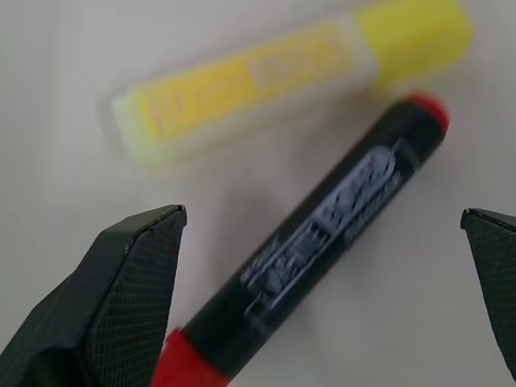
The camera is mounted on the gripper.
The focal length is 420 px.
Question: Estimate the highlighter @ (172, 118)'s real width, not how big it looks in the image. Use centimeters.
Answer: 2.3 centimeters or so.

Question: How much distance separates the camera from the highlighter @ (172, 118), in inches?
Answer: Roughly 4.7 inches from the viewpoint.

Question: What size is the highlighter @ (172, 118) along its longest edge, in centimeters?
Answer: It's about 11.5 centimeters long.

